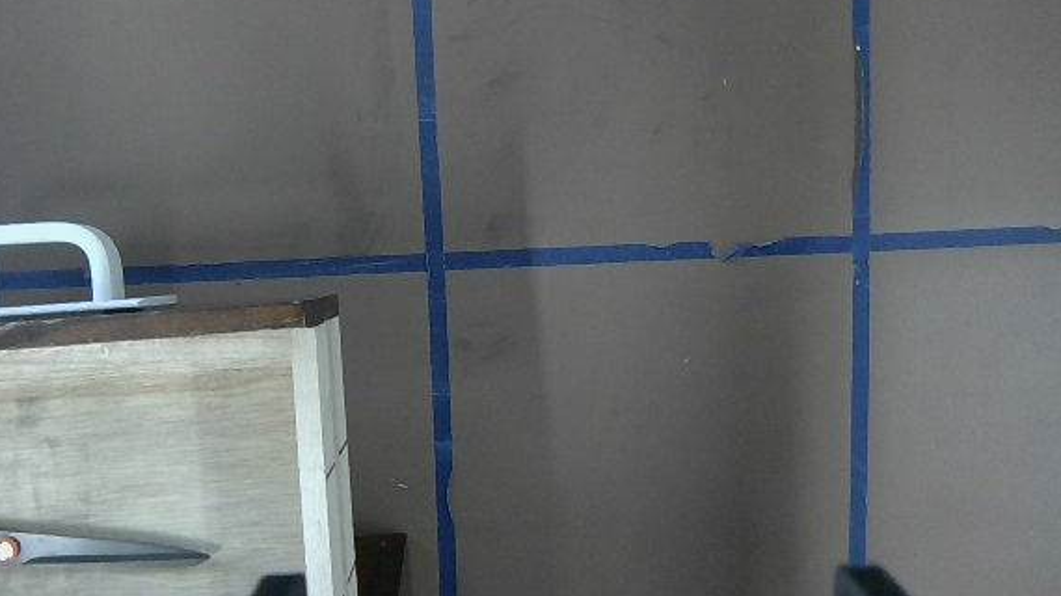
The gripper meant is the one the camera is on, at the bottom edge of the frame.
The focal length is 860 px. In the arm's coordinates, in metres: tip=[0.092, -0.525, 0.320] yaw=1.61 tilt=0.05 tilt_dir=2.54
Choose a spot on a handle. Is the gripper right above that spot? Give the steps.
Handle: at (107, 270)
Going straight down, the gripper lands at: (506, 345)
Gap right in the picture ~ -0.154 m
Gap up in the picture ~ 0.053 m
Picture right, in the arm's axes = (cos(yaw), sin(yaw)) = (cos(1.61), sin(1.61)) = (-0.039, 0.999)
Picture up, in the arm's axes = (-sin(yaw), cos(yaw)) = (-0.999, -0.039)
Move = gap right * picture right + gap up * picture up = -0.154 * (-0.039, 0.999) + 0.053 * (-0.999, -0.039) = (-0.047, -0.156) m
Target = tip + move = (0.092, -0.525) + (-0.047, -0.156) = (0.045, -0.681) m
Length of the move = sqrt((-0.047)**2 + (-0.156)**2) = 0.163 m
Lined up (within 0.02 m)? 0.163 >= 0.02, so no
